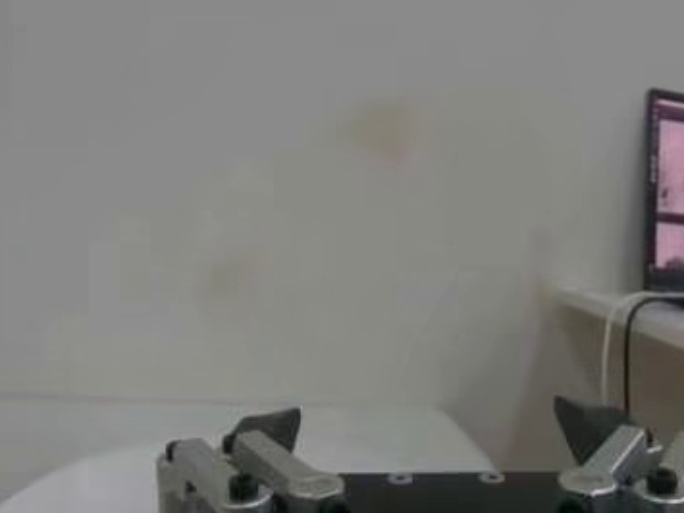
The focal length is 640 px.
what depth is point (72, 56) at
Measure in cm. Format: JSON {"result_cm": 66.7}
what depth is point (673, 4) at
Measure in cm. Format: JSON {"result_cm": 77.3}
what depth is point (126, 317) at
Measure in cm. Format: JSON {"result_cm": 69.0}
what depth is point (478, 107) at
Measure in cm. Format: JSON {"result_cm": 73.8}
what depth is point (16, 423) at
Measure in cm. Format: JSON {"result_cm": 61.9}
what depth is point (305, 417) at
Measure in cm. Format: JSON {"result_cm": 68.8}
